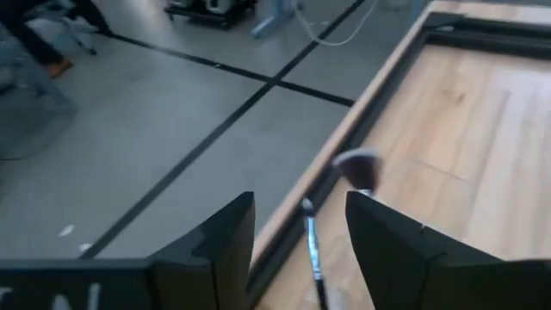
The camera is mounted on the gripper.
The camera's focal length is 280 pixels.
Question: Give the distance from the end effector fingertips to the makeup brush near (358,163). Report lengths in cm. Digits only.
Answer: 10.8

